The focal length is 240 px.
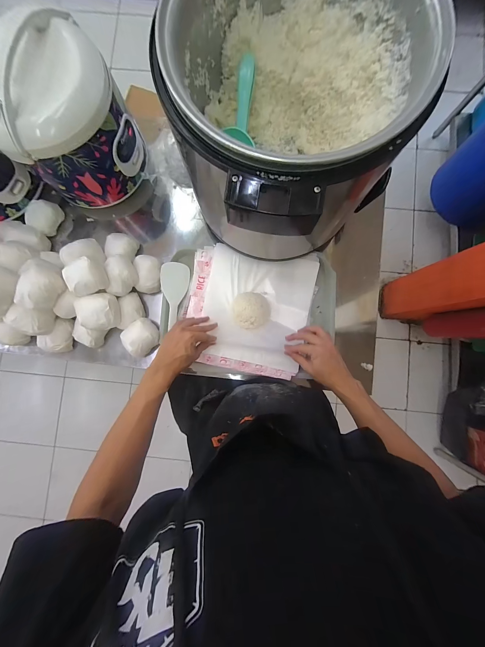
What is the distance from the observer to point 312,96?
435 mm

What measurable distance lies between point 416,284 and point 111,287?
1340 millimetres

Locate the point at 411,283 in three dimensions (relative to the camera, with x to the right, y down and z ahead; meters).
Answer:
(0.858, -0.205, 1.222)

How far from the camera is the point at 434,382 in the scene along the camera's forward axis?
1.351m

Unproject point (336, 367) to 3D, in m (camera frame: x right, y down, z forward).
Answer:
(0.177, 0.082, 0.452)

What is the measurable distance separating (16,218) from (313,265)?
2.406 feet

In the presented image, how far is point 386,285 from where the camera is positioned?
1.388 metres

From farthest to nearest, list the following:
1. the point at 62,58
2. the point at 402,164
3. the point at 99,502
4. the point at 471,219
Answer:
the point at 402,164 → the point at 471,219 → the point at 62,58 → the point at 99,502

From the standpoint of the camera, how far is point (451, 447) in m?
1.241

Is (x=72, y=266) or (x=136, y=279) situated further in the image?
(x=136, y=279)

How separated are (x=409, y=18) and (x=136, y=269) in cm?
59.6

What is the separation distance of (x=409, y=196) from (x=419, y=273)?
2.041ft

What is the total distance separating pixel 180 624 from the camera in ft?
0.490

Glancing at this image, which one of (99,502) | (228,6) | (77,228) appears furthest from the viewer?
(77,228)

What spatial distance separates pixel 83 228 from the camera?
64.1cm

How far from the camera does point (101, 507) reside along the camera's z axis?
1.069 feet

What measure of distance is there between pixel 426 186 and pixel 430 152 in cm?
29.8

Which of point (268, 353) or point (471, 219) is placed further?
point (471, 219)

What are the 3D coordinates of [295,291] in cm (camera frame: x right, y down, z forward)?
(12.8, -7.7, 58.5)

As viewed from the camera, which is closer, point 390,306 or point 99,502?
point 99,502

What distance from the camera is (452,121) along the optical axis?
136.4 centimetres

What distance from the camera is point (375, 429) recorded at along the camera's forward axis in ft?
1.341

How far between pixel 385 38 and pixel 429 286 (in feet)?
3.484
